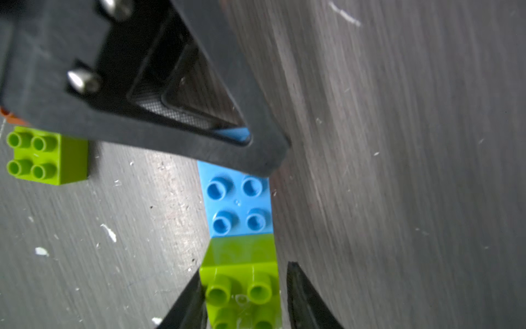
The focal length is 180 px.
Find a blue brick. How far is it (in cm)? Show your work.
Location: (236, 193)
Opposite edges: (203, 199), (270, 194)
Apparent size = √((270 − 203)² + (199 − 194)²) = 67 px
Real size ≈ 3.2 cm
Distance = focal length × real size ÷ apparent size = 180 × 3.2 ÷ 67 = 8.6 cm
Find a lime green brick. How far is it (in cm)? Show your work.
Location: (238, 271)
Opposite edges: (203, 286), (278, 280)
Apparent size = √((278 − 203)² + (286 − 280)²) = 75 px
Real size ≈ 3.1 cm
Distance = focal length × real size ÷ apparent size = 180 × 3.1 ÷ 75 = 7.4 cm
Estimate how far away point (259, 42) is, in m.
0.12
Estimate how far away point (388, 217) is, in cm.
12.2
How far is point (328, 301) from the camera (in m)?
0.13
